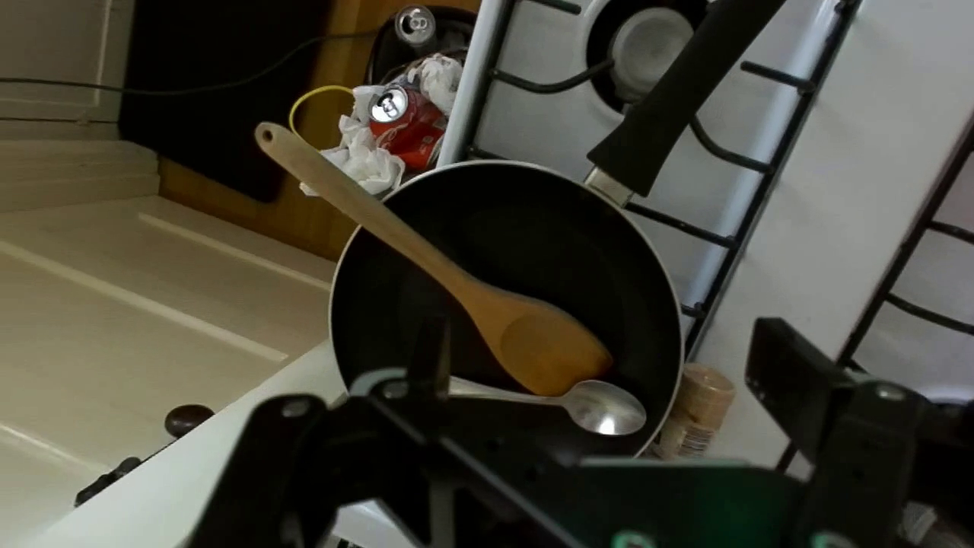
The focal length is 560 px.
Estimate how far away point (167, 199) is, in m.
1.640
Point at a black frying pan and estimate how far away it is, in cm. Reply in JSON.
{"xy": [536, 230], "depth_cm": 42.3}
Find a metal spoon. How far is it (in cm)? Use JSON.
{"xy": [603, 408], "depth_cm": 42.7}
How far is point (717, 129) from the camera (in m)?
0.424
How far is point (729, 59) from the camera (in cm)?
30.1
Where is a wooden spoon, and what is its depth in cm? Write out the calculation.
Position in the image: (545, 348)
Opposite edges: (259, 125), (584, 380)
Apparent size = √((584 − 259)² + (380 − 125)²) = 413 px
Actual size ≈ 29.7 cm
Depth = focal length × actual size / apparent size = 560 × 29.7 / 413 = 40.3 cm
